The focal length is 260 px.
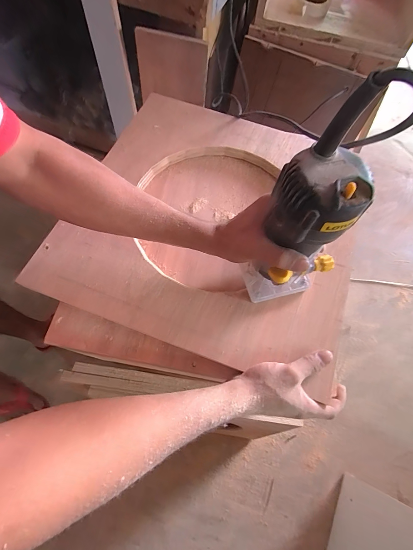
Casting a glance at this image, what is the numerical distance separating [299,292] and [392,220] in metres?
1.328

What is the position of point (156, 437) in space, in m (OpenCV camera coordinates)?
(-0.042, 0.137, 0.219)

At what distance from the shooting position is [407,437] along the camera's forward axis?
0.938 meters

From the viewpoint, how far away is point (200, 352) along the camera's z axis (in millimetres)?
341

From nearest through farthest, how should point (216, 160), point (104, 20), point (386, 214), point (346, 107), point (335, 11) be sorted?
1. point (346, 107)
2. point (216, 160)
3. point (104, 20)
4. point (335, 11)
5. point (386, 214)

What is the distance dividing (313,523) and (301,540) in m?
0.058

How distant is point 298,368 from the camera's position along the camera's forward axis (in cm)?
31.6

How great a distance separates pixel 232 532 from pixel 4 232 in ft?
4.717

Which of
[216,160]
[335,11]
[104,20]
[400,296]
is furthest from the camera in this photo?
[400,296]

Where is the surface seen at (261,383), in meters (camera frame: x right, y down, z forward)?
(0.064, 0.127, 0.305)

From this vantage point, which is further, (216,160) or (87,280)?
(216,160)

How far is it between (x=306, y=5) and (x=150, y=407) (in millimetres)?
1018

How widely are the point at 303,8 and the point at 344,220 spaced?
85.6 centimetres

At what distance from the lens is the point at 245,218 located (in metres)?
0.308

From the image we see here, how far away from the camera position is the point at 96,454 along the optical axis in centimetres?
18.6

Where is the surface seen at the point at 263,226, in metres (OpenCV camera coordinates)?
(0.063, -0.054, 0.292)

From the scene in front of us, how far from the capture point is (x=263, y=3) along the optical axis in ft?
2.294

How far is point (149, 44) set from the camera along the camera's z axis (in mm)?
683

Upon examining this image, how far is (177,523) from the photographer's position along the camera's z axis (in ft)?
2.601

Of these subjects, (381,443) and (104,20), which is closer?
(104,20)

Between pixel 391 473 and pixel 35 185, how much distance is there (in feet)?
4.205

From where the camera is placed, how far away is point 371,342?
1.062 m

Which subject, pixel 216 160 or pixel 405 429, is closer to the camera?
pixel 216 160
